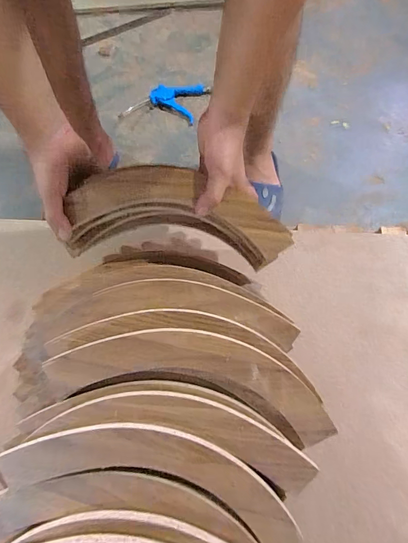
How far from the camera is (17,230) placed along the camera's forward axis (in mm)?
663

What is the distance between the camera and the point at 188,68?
101.5 cm

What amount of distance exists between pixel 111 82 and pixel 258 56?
2.339ft

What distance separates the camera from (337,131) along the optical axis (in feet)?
3.210

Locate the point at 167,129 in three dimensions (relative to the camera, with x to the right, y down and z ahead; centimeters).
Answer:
(-9.3, -36.1, 94.0)

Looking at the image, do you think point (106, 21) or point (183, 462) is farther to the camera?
point (106, 21)

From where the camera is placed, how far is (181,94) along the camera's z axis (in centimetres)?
98.1

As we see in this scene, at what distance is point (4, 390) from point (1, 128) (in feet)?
2.227

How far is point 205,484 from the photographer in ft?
1.327

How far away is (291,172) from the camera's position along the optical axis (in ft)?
3.050

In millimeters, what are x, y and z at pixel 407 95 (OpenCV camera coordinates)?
(575, -499, 1045)

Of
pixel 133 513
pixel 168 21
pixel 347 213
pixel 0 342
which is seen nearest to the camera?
pixel 133 513

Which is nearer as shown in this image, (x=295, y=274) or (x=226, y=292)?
(x=226, y=292)

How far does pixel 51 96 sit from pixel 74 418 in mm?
397

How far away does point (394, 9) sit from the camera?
1166mm

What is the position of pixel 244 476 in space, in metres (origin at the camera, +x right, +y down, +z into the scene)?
(0.045, 0.227, 0.408)

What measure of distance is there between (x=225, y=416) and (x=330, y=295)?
12.37 inches

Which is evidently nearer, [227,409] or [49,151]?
[227,409]

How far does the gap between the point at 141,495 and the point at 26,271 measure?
42.1 centimetres

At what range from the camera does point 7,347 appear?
605 millimetres

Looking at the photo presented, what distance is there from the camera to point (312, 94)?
1.061m

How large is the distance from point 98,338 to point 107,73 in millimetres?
830

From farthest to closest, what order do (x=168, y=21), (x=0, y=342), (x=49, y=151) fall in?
(x=168, y=21)
(x=0, y=342)
(x=49, y=151)
